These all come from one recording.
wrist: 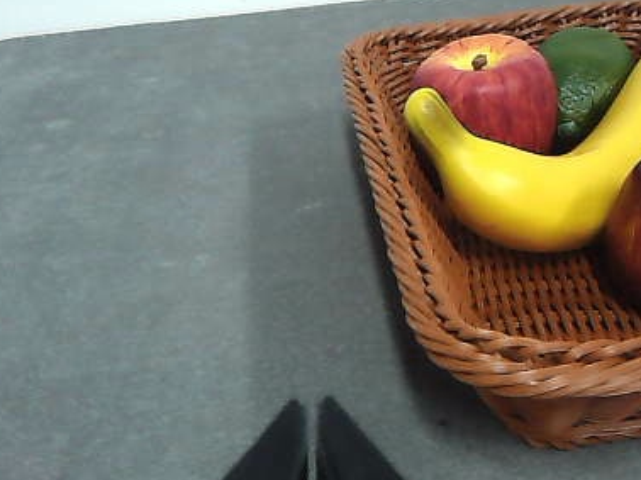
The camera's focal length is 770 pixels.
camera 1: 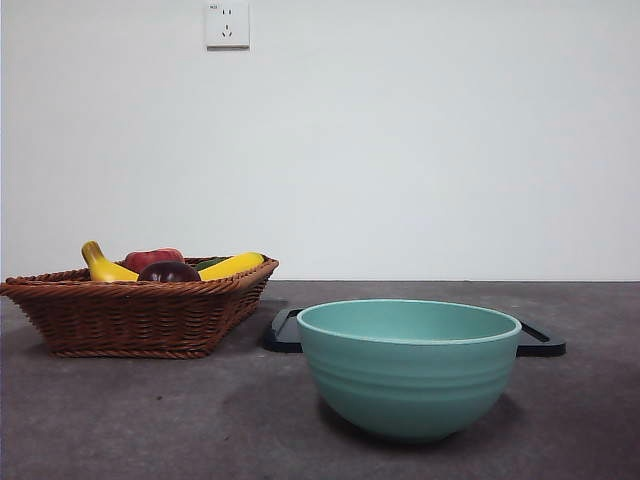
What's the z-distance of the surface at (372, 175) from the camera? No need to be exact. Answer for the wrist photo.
about 30 centimetres
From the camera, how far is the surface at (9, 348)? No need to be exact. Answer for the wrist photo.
about 33 centimetres
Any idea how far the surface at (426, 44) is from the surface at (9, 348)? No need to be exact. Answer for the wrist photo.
about 27 centimetres
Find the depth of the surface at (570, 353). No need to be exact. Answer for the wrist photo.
about 21 centimetres
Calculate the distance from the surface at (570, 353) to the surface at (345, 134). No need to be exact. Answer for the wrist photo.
about 29 centimetres
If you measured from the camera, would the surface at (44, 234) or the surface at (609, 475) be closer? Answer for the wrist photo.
the surface at (609, 475)
